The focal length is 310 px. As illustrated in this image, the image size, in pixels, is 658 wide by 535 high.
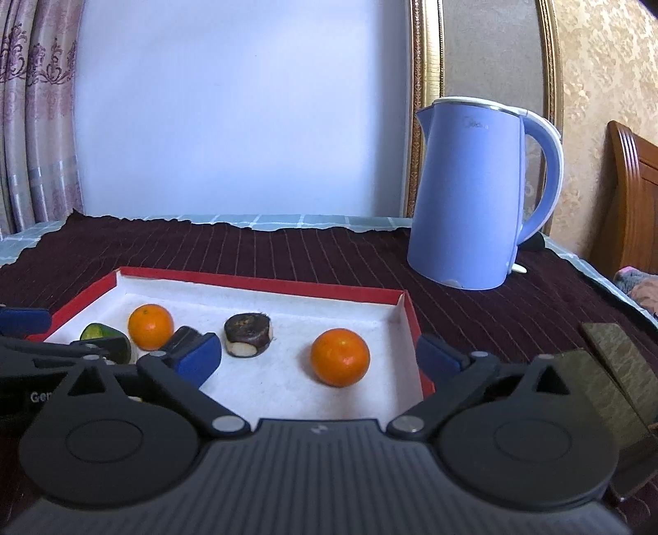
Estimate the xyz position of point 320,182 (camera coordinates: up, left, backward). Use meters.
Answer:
(0.222, -0.002, -0.825)

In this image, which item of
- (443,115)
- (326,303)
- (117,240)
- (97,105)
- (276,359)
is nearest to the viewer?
(276,359)

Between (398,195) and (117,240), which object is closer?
(117,240)

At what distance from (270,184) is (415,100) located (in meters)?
0.457

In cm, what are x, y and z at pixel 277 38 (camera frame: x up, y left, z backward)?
(61.6, 11.5, -67.4)

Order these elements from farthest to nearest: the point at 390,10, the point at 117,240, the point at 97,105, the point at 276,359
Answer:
1. the point at 97,105
2. the point at 390,10
3. the point at 117,240
4. the point at 276,359

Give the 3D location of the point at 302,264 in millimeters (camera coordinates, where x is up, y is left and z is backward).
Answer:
(-2, 23, -406)

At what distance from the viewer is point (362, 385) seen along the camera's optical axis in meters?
0.211

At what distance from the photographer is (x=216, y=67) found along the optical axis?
2.377ft

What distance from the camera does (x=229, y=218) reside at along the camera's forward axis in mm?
616

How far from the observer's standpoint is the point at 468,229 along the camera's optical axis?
1.096 ft

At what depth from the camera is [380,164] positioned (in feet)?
2.552

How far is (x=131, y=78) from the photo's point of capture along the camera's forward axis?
0.752m

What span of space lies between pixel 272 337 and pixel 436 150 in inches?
11.33

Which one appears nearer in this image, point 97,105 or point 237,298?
point 237,298

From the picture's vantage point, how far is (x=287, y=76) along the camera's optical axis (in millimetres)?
718

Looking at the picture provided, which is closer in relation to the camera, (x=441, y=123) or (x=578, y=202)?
(x=441, y=123)

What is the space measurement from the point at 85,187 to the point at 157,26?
0.680 m

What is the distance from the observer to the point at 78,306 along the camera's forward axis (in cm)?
23.9

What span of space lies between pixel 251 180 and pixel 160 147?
34.4 cm

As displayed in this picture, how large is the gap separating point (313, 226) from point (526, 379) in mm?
514

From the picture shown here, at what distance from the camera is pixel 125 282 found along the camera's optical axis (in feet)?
0.984

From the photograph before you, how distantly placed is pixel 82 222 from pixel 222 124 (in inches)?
18.71
